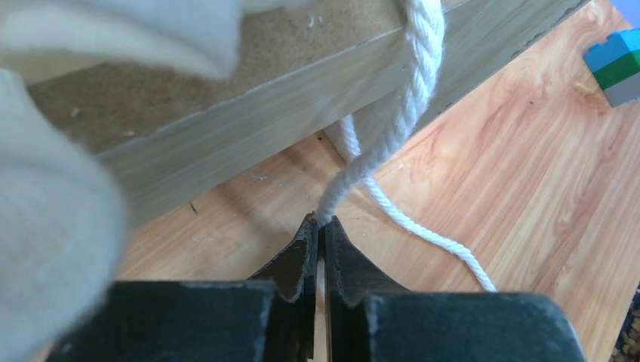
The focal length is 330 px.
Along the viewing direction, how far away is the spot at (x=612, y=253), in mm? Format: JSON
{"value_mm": 243}
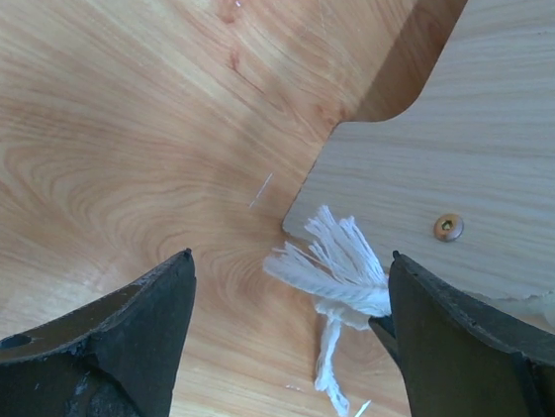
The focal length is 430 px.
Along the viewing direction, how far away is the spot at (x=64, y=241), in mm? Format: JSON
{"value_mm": 176}
